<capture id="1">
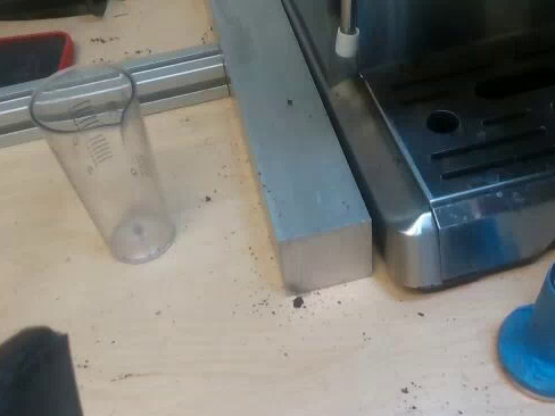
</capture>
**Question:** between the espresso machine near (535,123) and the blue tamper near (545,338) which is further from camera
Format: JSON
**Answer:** {"answer": "espresso machine"}

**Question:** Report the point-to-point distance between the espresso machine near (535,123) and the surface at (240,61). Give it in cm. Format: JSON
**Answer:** {"answer_cm": 19.1}

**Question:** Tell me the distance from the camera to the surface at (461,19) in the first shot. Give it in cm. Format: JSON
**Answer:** {"answer_cm": 41.6}

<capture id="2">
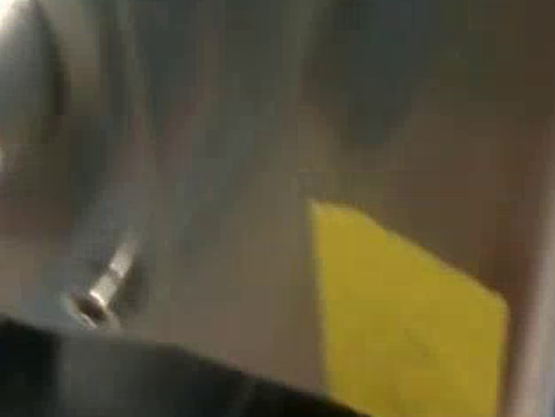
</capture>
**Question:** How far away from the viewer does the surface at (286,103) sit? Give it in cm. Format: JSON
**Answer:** {"answer_cm": 11.9}

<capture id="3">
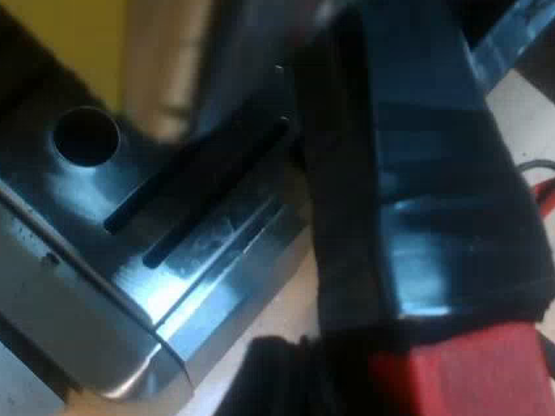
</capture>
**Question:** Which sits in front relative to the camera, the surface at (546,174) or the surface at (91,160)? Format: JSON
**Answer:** {"answer": "surface at (91,160)"}

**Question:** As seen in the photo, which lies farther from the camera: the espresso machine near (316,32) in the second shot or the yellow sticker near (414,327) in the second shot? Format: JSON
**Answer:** {"answer": "yellow sticker"}

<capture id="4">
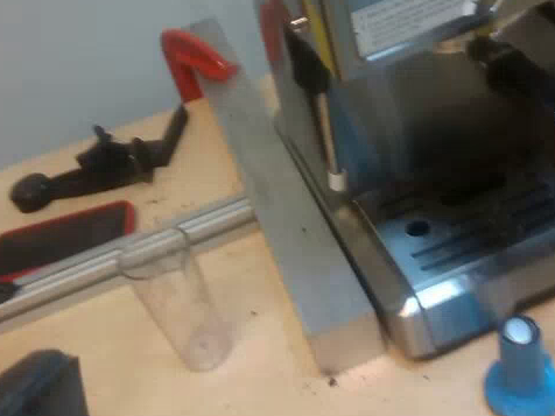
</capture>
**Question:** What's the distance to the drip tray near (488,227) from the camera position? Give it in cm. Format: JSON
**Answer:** {"answer_cm": 50.6}

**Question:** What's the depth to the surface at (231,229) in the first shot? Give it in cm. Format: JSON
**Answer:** {"answer_cm": 43.0}

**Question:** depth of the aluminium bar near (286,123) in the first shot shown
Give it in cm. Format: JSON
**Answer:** {"answer_cm": 41.3}

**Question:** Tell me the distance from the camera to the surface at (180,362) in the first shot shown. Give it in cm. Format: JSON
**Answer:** {"answer_cm": 37.0}

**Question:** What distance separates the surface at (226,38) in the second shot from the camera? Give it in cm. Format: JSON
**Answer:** {"answer_cm": 11.7}

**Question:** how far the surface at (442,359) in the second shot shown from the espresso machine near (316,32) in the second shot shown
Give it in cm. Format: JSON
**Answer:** {"answer_cm": 4.8}

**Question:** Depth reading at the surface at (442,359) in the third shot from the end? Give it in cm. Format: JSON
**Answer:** {"answer_cm": 13.7}

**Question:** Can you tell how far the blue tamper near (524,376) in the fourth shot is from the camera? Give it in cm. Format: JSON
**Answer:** {"answer_cm": 43.3}

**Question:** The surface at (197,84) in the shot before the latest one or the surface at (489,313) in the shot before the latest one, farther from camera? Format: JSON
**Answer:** {"answer": "surface at (489,313) in the shot before the latest one"}

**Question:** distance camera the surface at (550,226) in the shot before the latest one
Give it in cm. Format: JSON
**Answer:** {"answer_cm": 33.7}

